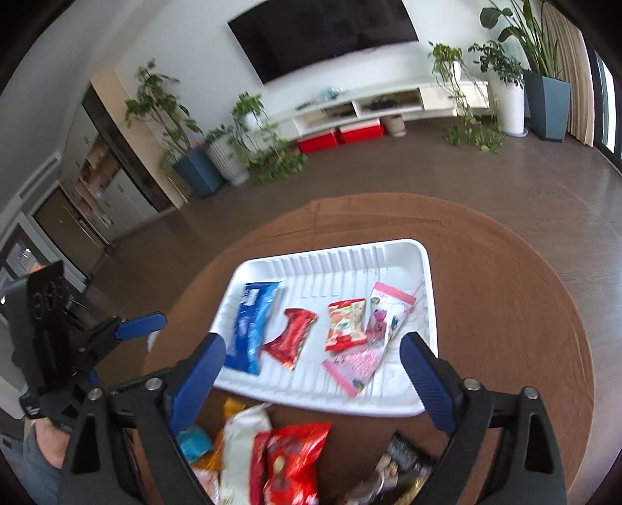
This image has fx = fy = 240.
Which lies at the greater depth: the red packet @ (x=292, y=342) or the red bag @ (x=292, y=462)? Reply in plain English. Comparing the red packet @ (x=292, y=342) with the red bag @ (x=292, y=462), the object at greater depth is the red packet.
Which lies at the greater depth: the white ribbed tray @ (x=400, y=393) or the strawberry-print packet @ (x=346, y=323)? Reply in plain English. Comparing the white ribbed tray @ (x=400, y=393) with the strawberry-print packet @ (x=346, y=323), the object at greater depth is the strawberry-print packet.
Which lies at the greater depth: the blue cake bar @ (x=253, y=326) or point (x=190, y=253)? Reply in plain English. Comparing the blue cake bar @ (x=253, y=326) with point (x=190, y=253), the object at greater depth is point (x=190, y=253).
